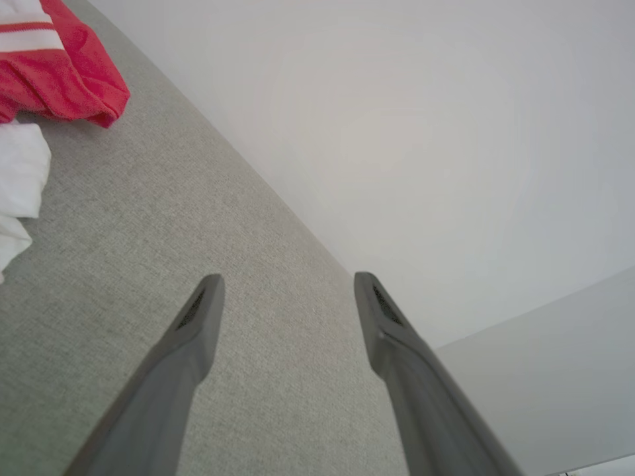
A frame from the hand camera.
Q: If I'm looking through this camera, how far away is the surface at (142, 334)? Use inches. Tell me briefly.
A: The depth of the surface at (142, 334) is 6.6 inches.
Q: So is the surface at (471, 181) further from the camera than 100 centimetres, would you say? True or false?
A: false
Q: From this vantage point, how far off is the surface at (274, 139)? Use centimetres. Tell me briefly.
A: Looking through the camera, the surface at (274, 139) is about 55.5 centimetres away.
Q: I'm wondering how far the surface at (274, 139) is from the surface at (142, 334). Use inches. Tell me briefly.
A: The surface at (142, 334) and the surface at (274, 139) are 17.7 inches apart.
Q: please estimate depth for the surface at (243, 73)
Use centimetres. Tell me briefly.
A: In this image, the depth of the surface at (243, 73) is roughly 49.2 centimetres.
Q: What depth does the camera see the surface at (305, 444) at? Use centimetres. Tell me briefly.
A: The surface at (305, 444) sits 21.3 centimetres from the camera.
